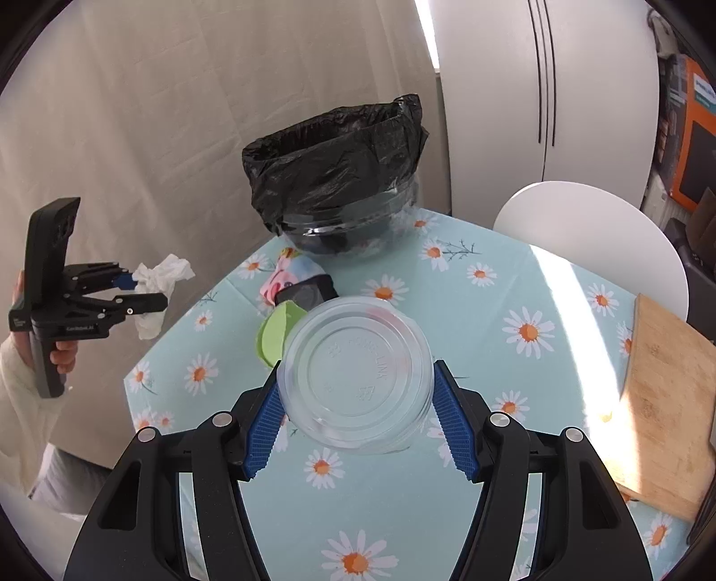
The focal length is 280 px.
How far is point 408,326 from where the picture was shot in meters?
0.10

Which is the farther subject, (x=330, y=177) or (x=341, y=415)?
(x=330, y=177)

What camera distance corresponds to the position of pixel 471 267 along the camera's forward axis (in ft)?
1.11

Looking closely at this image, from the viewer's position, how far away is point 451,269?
34.5cm

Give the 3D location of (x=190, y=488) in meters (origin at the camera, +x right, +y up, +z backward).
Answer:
(-0.192, -0.220, -0.215)

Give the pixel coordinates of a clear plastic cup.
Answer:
[355,373]

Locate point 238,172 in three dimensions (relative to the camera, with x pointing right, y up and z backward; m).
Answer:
(-0.287, 0.304, -0.575)

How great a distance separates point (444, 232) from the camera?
0.40 metres

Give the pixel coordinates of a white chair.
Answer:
(590,232)

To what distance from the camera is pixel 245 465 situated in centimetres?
6.0

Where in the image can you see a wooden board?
[666, 393]

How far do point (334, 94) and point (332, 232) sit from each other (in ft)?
1.99

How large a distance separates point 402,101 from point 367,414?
358mm

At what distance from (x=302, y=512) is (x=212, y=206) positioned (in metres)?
0.63

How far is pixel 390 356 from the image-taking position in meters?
0.09

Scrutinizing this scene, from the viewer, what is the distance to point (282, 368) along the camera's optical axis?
0.325ft

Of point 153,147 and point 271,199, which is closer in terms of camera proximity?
point 271,199

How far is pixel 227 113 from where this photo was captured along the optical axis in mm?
481

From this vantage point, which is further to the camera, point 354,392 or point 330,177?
point 330,177

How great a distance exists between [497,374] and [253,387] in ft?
0.88
